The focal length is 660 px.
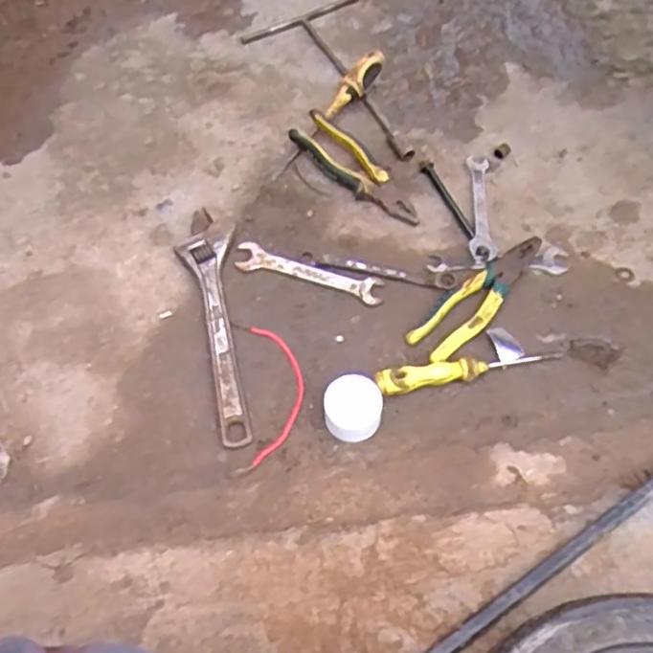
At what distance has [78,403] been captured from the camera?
698 mm

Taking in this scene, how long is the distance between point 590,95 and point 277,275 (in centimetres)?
46.5

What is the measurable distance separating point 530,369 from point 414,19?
0.509m

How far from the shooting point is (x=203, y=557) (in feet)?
2.009

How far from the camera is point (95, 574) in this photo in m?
0.605

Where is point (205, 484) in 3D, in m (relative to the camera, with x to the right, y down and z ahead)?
(-0.120, 0.157, 0.657)

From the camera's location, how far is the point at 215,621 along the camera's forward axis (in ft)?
1.865

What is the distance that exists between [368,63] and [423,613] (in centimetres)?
62.2

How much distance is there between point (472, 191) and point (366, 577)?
0.452 metres

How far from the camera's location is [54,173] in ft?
2.658

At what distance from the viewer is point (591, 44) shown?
0.873 metres

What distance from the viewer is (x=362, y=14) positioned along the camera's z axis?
90.2 cm

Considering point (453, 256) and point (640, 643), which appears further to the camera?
point (453, 256)

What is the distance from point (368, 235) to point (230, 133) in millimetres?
223

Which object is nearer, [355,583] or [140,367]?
[355,583]

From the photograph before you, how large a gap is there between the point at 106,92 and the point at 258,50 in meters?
0.204

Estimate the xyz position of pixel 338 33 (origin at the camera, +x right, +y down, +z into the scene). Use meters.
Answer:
(0.016, -0.393, 0.888)

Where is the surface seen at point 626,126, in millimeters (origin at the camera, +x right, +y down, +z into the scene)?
(374, -249, 826)

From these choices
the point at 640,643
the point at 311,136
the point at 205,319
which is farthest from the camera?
the point at 311,136

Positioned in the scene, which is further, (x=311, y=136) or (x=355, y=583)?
(x=311, y=136)

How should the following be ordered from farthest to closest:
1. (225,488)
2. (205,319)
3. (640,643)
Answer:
(205,319)
(225,488)
(640,643)

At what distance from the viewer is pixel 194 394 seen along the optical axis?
27.30 inches

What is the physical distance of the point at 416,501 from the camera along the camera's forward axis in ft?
2.092
